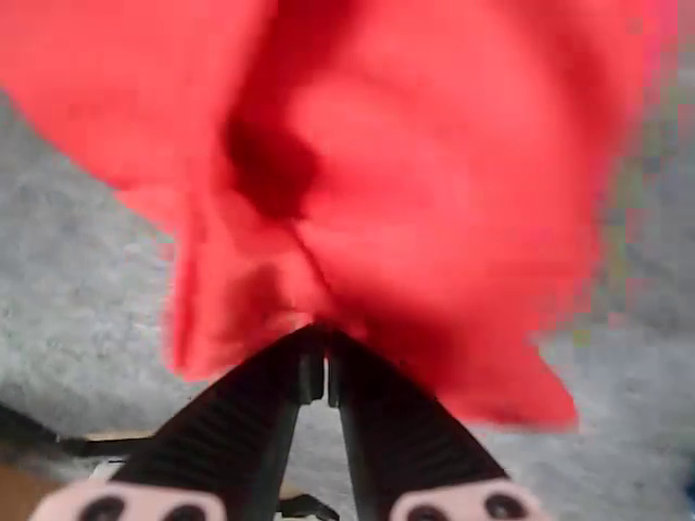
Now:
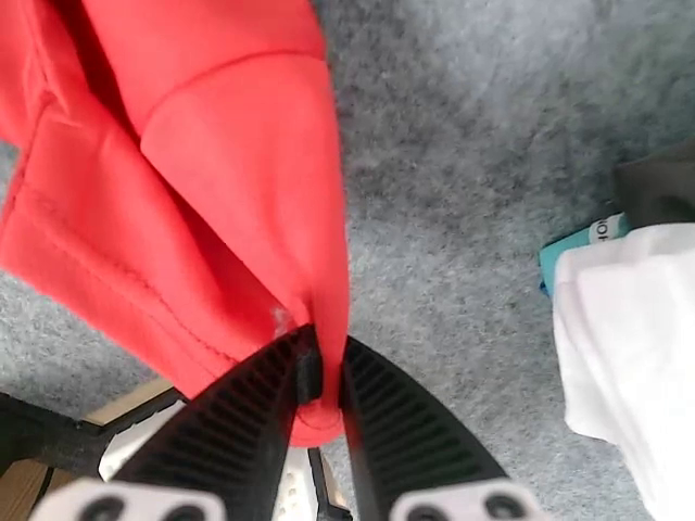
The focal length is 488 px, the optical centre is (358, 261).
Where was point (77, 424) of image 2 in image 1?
[61, 441]
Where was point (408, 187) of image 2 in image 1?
[618, 363]
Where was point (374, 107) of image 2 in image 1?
[645, 281]
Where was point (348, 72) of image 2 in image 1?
[646, 236]
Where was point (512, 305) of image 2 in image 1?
[639, 485]
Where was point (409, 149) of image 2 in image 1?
[651, 331]
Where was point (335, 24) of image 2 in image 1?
[674, 182]
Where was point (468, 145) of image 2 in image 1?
out of view
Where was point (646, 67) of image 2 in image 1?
out of view
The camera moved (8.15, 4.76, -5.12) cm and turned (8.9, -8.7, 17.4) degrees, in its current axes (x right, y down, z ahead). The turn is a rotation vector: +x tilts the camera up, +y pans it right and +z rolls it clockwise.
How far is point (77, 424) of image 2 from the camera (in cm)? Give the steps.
In image 1: (61, 441)
Lens distortion: small
Corrected for the turn = (61, 441) rotated by (-8.9, 8.7, -17.4) degrees = (211, 589)
Parallax in y = 589 - 424 = 165 px
Pixels from centre = 589 - 261 = 328 px
Depth = (focal length · move down - pixels from centre · move ahead) / parallax = (488 · 4.76 - 328 · (-5.12)) / 165 = (2322.88 - (-1679.36)) / 165 = 4002.24 / 165 = 24.3 cm
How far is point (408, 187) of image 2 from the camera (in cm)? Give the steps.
In image 1: (618, 363)
Lens distortion: small
Corrected for the turn = (618, 363) rotated by (-8.9, 8.7, -17.4) degrees = (768, 351)
Parallax in x = 768 - 408 = 360 px
Pixels from centre = 768 - 358 = 410 px
Depth = (focal length · move right - pixels from centre · move ahead) / parallax = (488 · 8.15 - 410 · (-5.12)) / 360 = (3977.2 - (-2099.2)) / 360 = 6076.4 / 360 = 16.9 cm
